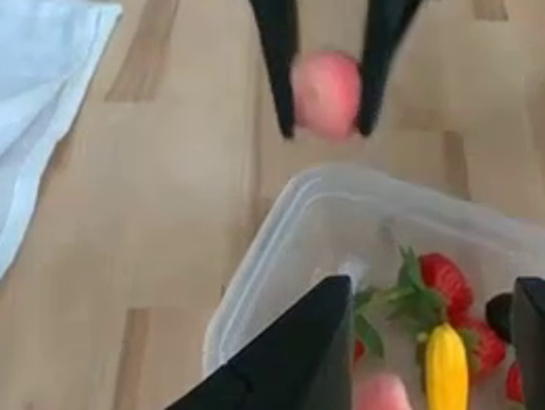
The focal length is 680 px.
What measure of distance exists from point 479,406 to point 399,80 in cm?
20.6

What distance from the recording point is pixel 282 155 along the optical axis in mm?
389

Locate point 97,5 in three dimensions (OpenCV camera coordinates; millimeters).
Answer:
(-110, -128, 456)

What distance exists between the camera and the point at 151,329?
0.336 m

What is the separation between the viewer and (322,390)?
0.072 metres

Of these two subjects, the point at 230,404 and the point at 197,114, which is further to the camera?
the point at 197,114

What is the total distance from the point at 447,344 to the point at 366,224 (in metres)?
0.075

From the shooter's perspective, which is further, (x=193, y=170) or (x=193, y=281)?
(x=193, y=170)

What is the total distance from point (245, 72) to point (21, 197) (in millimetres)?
145

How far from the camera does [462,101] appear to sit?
1.336ft

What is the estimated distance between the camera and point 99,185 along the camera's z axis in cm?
38.2

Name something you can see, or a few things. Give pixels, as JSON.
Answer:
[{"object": "dark berry", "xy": [498, 314]}, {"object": "clear tupperware", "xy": [280, 264]}]

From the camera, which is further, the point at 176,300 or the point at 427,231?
the point at 176,300

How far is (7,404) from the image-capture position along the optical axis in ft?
1.051

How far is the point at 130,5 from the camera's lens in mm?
458

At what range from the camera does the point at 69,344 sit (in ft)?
1.096

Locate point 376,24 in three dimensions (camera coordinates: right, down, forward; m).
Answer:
(0.036, -0.062, 0.228)

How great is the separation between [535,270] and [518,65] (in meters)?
0.174
